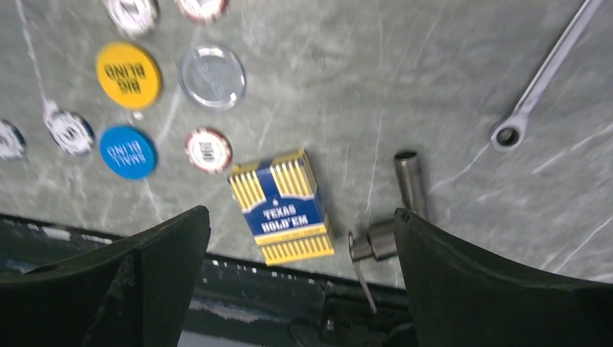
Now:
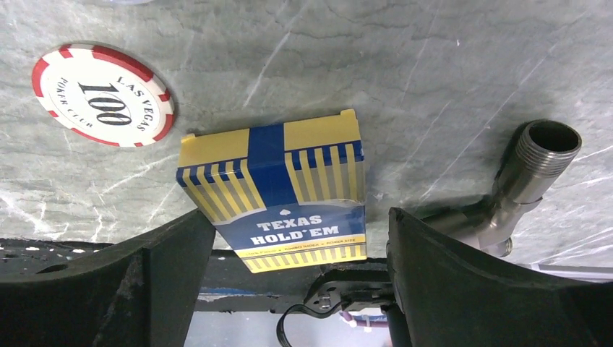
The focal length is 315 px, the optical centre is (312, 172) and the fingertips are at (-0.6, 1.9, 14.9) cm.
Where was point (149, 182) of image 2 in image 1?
[218, 197]
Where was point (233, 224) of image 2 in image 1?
[252, 212]
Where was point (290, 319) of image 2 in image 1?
out of view
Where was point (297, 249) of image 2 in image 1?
[288, 238]
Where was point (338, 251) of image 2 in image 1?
[313, 242]
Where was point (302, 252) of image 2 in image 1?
[292, 242]
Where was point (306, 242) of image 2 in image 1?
[291, 231]
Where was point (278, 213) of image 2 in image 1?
[272, 202]
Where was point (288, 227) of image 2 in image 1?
[279, 214]
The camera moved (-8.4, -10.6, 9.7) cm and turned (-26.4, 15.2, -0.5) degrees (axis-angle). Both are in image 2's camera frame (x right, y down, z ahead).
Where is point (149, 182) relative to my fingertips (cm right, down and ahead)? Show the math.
Same point in image 1: (218, 197)
Lens distortion: small
Corrected for the turn = (218, 197) rotated by (26.4, -15.2, 0.5) degrees = (103, 36)
Parallax in y = 36 − 182 = -146 px
Pixels from centre = 36 − 172 = -136 px
Depth = (focal length × move down − pixels from centre × move ahead) ÷ parallax = (315 × (-10.6) − (-136) × 9.7) ÷ (-146) = (-3339 − (-1319.2)) ÷ (-146) = -2019.8 ÷ (-146) = 13.8 cm
Right of the camera = (x − centre x) × depth ÷ focal length = (149 − 312) × 13.8 ÷ 315 = -7.1 cm
Down from the camera = (y − centre y) × depth ÷ focal length = (182 − 172) × 13.8 ÷ 315 = 0.4 cm
Offset = (right, down, depth) − fingertips = (-7.1, 0.4, 13.8) − (-0.6, 1.9, 14.9) = (-6.5, -1.5, -1.1) cm
Between the fingers? no
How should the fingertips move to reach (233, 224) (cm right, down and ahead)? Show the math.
Same point in image 1: (252, 212)
Lens distortion: small
Corrected for the turn = (252, 212) rotated by (26.4, -15.2, 0.5) degrees = (151, 57)
Parallax in y = 57 − 224 = -167 px
Pixels from centre = 57 − 172 = -115 px
Depth = (focal length × move down − pixels from centre × move ahead) ÷ parallax = (315 × (-10.6) − (-115) × 9.7) ÷ (-167) = (-3339 − (-1115.5)) ÷ (-167) = -2223.5 ÷ (-167) = 13.3 cm
Right of the camera = (x − centre x) × depth ÷ focal length = (233 − 312) × 13.3 ÷ 315 = -3.3 cm
Down from the camera = (y − centre y) × depth ÷ focal length = (224 − 172) × 13.3 ÷ 315 = 2.2 cm
Offset = (right, down, depth) − fingertips = (-3.3, 2.2, 13.3) − (-0.6, 1.9, 14.9) = (-2.7, 0.3, -1.6) cm
Between the fingers? maybe
